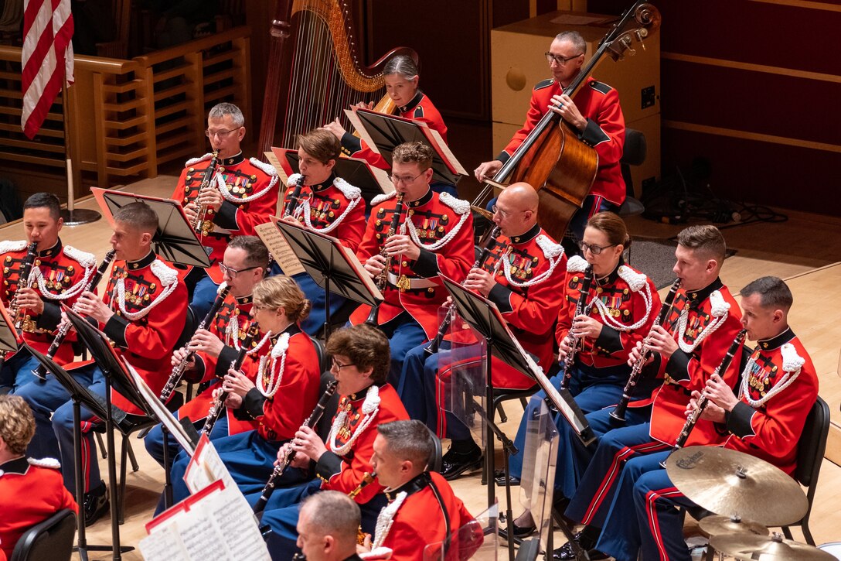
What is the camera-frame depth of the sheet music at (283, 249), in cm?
1264.1
